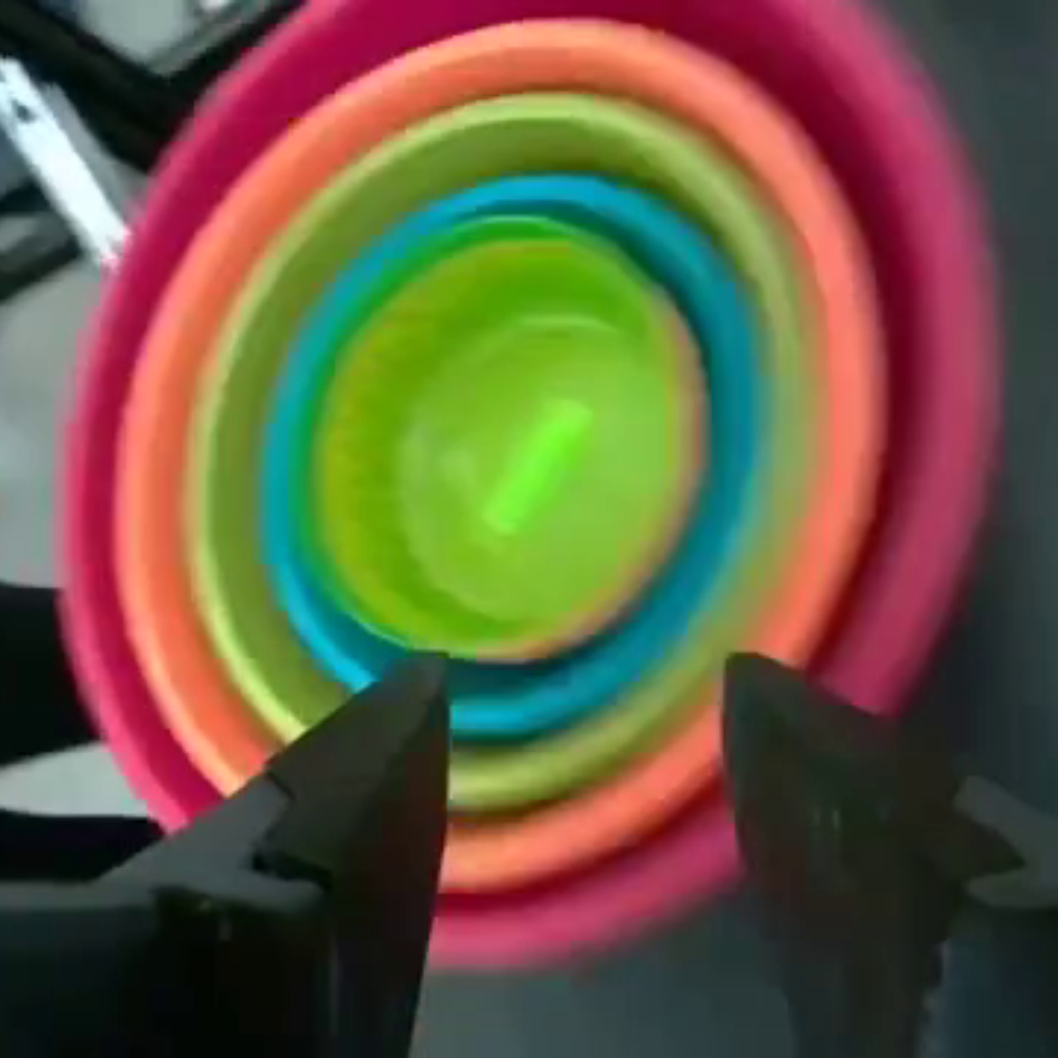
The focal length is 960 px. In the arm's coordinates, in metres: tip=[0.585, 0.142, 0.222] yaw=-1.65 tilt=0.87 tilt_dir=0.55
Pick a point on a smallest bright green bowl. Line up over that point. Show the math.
Smallest bright green bowl: pixel (512, 407)
Where the gripper would land: (919, 780)
Offset right in the picture ≈ -0.080 m
Offset up in the picture ≈ 0.101 m
Picture right, in the arm's axes = (cos(yaw), sin(yaw)) = (cos(-1.65), sin(-1.65)) = (-0.079, -0.997)
Picture up, in the arm's axes = (-sin(yaw), cos(yaw)) = (0.997, -0.079)
Move = offset right × picture right + offset up × picture up = -0.080 × (-0.079, -0.997) + 0.101 × (0.997, -0.079) = (0.107, 0.072) m
Target = tip + move = (0.585, 0.142) + (0.107, 0.072) = (0.692, 0.214) m
Distance to move = √(0.107² + 0.072²) = 0.129 m
Lined up before the move (within 0.02 m)? 0.129 ≥ 0.02, so no
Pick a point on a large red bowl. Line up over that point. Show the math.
Large red bowl: pixel (812, 48)
Where the gripper would land: (919, 780)
Offset right in the picture ≈ 0.018 m, after correcting for the viewing angle (in raw pixels, the point is left of the landing spot)
Offset up in the picture ≈ 0.152 m
Picture right, in the arm's axes = (cos(yaw), sin(yaw)) = (cos(-1.65), sin(-1.65)) = (-0.079, -0.997)
Picture up, in the arm's axes = (-sin(yaw), cos(yaw)) = (0.997, -0.079)
Move = offset right × picture right + offset up × picture up = 0.018 × (-0.079, -0.997) + 0.152 × (0.997, -0.079) = (0.150, -0.030) m
Target = tip + move = (0.585, 0.142) + (0.150, -0.030) = (0.735, 0.112) m
Distance to move = √(0.150² + (-0.030)²) = 0.153 m
Lined up before the move (within 0.02 m)? 0.153 ≥ 0.02, so no
